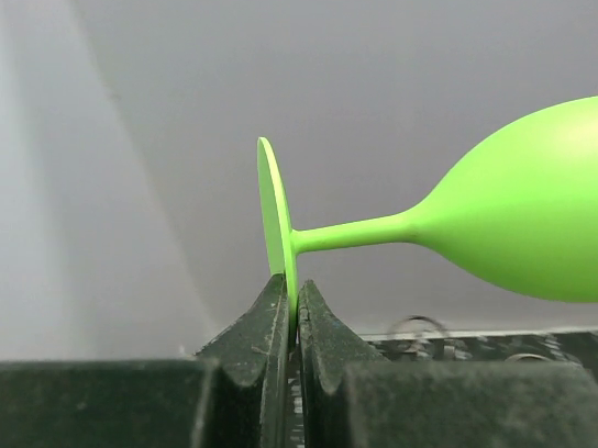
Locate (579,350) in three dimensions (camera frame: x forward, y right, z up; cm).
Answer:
(72.6, 48.2, -21.8)

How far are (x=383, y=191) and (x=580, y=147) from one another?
0.526m

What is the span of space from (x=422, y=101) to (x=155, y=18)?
1.148 feet

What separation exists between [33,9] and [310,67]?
30.8cm

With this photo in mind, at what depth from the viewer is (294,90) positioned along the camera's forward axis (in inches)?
22.43

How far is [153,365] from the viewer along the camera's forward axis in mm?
34

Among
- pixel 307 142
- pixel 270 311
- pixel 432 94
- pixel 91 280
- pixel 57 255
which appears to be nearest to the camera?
pixel 270 311

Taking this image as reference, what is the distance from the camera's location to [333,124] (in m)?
0.598

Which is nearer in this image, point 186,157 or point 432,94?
point 432,94

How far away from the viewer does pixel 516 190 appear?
0.455ft

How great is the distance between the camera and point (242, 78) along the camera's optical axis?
1.839 ft

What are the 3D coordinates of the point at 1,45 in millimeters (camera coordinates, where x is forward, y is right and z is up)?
(400, -277, 166)

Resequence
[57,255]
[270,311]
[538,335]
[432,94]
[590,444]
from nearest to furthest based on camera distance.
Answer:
[590,444]
[270,311]
[57,255]
[432,94]
[538,335]

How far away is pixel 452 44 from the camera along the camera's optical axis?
528 millimetres

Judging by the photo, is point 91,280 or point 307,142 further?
point 307,142

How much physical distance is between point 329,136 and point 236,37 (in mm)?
177

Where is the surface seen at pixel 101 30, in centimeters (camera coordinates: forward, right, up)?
(52.1, -23.9, 23.5)

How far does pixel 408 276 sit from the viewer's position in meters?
0.754

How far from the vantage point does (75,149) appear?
49.1 cm

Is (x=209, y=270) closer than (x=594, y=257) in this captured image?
No

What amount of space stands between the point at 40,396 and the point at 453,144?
24.91 inches

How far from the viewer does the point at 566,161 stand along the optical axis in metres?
0.135
